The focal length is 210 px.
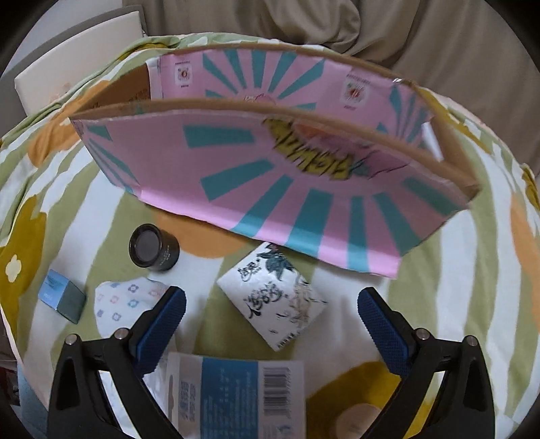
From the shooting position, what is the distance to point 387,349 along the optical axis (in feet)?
0.232

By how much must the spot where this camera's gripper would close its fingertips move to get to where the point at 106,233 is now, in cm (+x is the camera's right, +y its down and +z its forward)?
(-17.5, -3.9, 4.4)

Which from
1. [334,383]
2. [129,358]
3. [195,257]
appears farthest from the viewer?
[195,257]

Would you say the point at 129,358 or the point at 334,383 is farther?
the point at 334,383

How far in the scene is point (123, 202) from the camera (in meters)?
0.190

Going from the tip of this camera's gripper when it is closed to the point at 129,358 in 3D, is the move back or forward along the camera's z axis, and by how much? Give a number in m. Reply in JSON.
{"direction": "back", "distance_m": 0.076}

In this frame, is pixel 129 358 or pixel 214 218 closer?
pixel 129 358

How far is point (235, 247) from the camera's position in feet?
0.561

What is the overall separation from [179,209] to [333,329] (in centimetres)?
15.1

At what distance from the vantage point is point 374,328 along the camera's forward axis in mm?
88

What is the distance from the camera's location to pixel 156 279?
0.156 meters

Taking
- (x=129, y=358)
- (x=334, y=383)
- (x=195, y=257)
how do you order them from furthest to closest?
(x=195, y=257), (x=334, y=383), (x=129, y=358)

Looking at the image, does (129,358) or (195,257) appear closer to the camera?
(129,358)

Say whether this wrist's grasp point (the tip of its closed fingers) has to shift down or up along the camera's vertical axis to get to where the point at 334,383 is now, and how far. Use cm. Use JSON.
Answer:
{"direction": "down", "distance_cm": 7.1}

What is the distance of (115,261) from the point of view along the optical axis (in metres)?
0.160

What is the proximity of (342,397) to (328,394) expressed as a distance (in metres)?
0.011

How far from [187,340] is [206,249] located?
7.7 cm

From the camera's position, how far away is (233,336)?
13.8 centimetres

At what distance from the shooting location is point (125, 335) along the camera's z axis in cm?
6.3

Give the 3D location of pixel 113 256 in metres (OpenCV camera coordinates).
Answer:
(-0.152, 0.021, 0.162)

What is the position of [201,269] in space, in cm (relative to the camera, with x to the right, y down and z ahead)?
(-5.4, 2.8, 16.2)

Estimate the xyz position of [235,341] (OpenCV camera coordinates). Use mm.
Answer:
(-24, 78, 136)

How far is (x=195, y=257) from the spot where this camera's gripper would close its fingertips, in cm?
7.4

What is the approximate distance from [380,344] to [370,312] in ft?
0.065

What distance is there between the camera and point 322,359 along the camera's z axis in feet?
0.409

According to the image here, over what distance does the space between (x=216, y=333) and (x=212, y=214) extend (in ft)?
0.291

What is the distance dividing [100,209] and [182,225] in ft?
0.407
